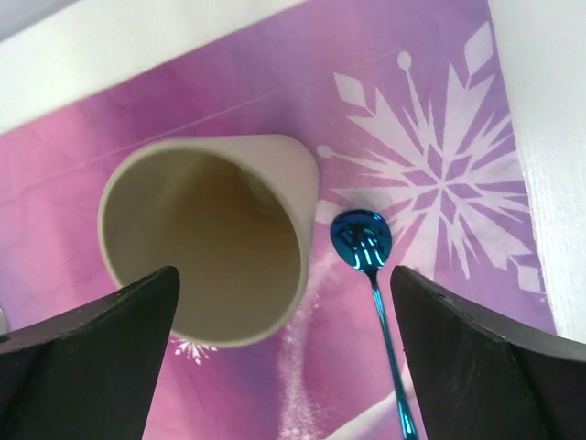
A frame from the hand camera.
Depth reading at point <419, 166>? Use centimeters. Just the number. 23.0
distance camera point <320, 232>
Use centimeters. Just the number. 25.6
Measure how much further back point <272, 250> is relative to point <461, 413>. Use centimeters. Just the number. 11.4
From where this photo was taken, how far away is point <436, 15>? Use centimeters. Just the number. 21.1
So is point <339, 260> further from the camera than 60 cm, would you say? (Y/N) N
In three-dimensional space, how far apart are point <339, 260> and point <297, 122>? Use centimeters. Just the number. 10.1
Find the distance between point <297, 122> and the camera. Use centimeters. Just the number. 24.2
